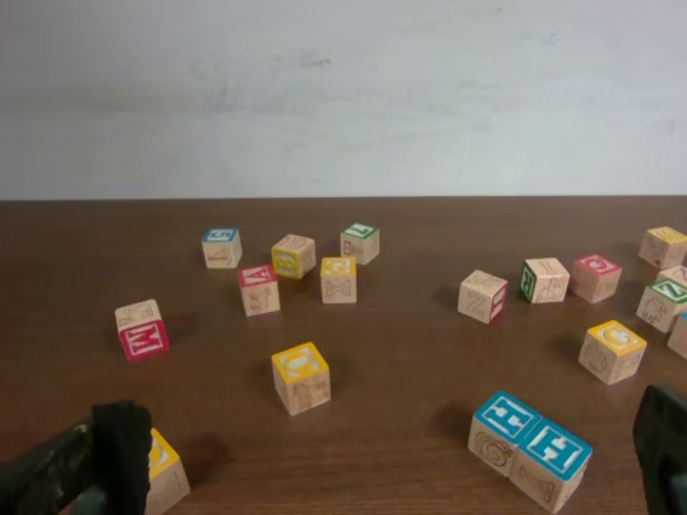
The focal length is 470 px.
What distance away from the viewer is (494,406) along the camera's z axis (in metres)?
0.274

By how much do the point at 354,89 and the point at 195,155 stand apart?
22.1 centimetres

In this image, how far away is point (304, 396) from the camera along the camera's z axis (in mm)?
312

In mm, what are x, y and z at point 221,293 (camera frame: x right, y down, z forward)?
(-113, 34, 442)

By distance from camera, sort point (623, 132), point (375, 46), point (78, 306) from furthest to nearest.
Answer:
point (623, 132) > point (375, 46) > point (78, 306)

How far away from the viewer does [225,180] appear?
0.628 meters

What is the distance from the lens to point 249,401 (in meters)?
0.328

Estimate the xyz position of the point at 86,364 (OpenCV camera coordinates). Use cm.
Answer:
(-19.6, 8.2, 36.9)

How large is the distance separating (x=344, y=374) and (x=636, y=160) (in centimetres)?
51.5

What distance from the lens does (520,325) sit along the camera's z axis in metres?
0.385

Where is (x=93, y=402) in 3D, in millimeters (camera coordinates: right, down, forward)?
(-172, 101, 333)

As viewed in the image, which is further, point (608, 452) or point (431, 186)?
point (431, 186)

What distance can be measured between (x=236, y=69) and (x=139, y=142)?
16.0 centimetres

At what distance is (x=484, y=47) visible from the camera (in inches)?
21.07

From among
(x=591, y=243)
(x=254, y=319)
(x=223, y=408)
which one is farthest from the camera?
(x=591, y=243)

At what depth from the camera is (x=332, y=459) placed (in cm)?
28.4

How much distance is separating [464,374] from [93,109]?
21.05 inches

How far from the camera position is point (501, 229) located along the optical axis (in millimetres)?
539

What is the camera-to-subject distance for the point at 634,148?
58.8 centimetres

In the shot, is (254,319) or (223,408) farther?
(254,319)

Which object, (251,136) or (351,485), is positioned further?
(251,136)

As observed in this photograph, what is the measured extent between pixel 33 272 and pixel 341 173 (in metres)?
0.358

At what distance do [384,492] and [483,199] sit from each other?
443 mm
